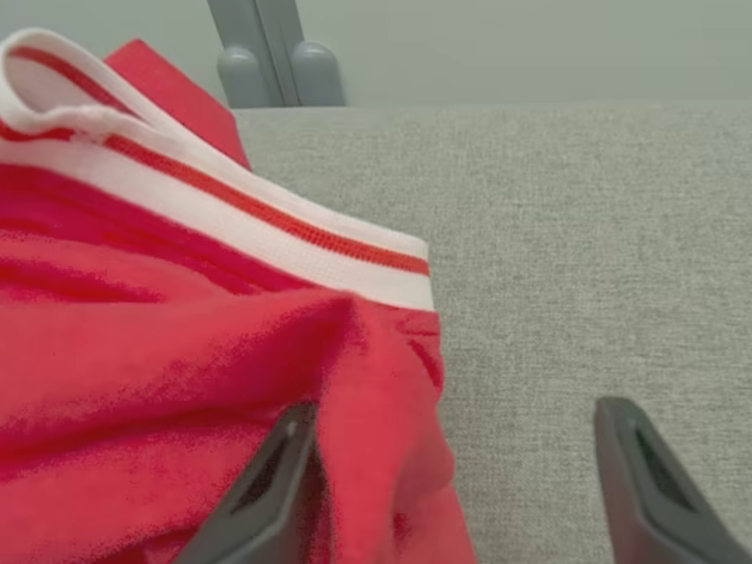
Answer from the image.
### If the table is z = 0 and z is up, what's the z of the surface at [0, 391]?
~8.3 cm

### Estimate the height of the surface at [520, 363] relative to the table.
~0.0 cm

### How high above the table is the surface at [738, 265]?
~0.0 cm

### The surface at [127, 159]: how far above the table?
~8.6 cm

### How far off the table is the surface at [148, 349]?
~8.3 cm

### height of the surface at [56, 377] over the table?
~8.3 cm

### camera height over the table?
~16.3 cm

